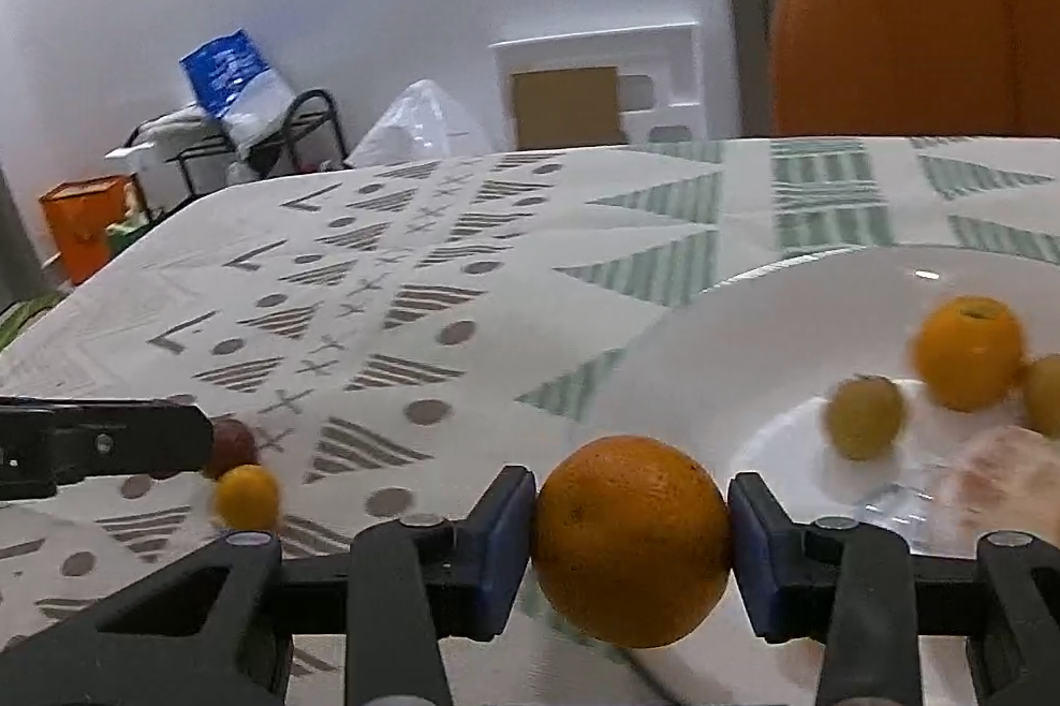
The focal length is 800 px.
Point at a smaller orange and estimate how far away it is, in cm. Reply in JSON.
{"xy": [246, 498], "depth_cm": 24.8}
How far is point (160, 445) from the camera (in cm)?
16.7
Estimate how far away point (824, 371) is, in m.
0.271
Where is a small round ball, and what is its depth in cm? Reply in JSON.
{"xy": [866, 407], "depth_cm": 23.5}
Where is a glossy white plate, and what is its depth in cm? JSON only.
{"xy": [729, 378], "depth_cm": 26.0}
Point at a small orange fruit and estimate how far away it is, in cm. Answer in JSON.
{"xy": [967, 348], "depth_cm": 23.9}
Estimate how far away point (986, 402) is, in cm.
24.1
